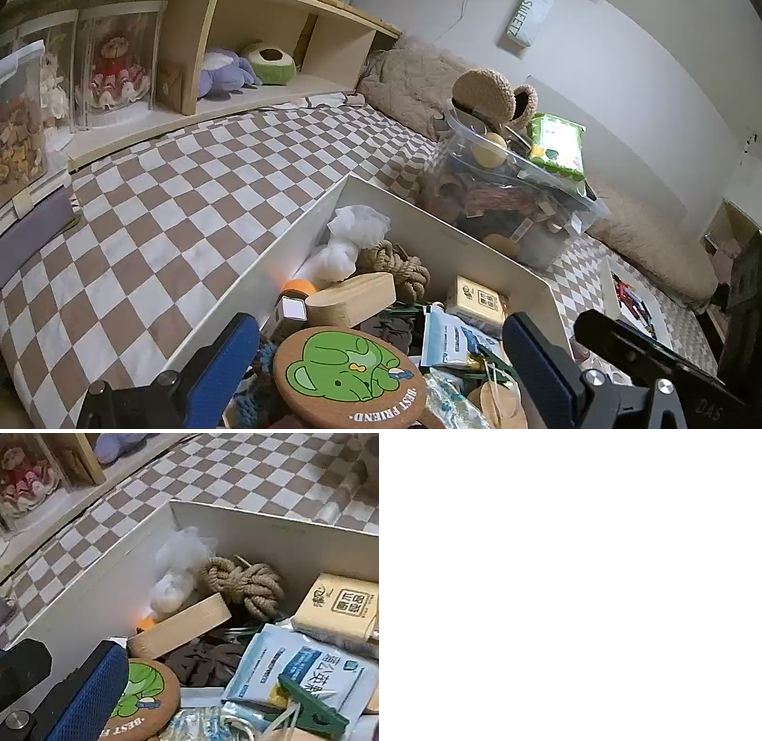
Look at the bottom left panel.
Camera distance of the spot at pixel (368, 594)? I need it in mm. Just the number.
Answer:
227
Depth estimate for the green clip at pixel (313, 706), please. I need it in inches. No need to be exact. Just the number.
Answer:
7
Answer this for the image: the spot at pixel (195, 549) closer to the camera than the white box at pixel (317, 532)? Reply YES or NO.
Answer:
NO
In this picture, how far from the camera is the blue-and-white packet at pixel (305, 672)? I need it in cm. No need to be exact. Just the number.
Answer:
21
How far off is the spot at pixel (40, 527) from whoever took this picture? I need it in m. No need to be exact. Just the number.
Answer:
0.63
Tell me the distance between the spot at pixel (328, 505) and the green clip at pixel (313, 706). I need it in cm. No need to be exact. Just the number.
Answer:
32
